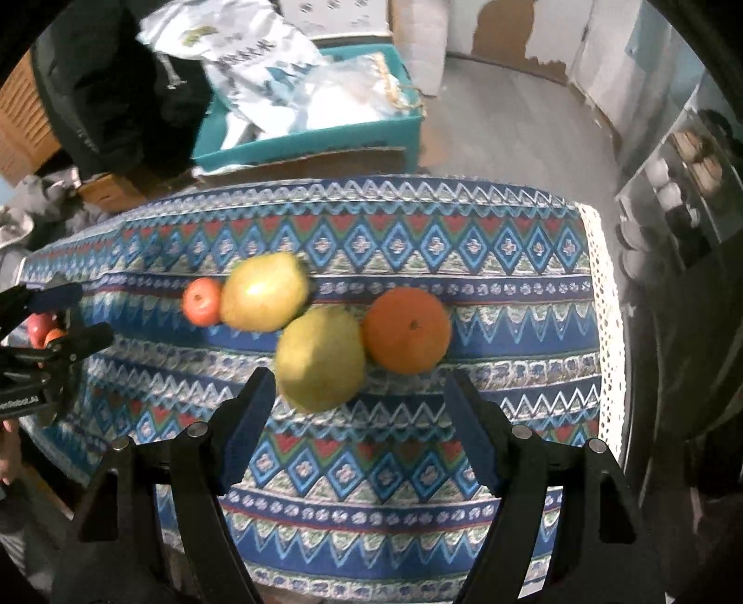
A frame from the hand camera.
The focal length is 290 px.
Would pushing the tomato near (x=201, y=301) away from the orange near (x=407, y=330) send it rightward in this image?
Answer:
no
Which word wrongly describes where the orange near (x=407, y=330) is relative to the tomato near (x=201, y=301), right or left?
Answer:
left
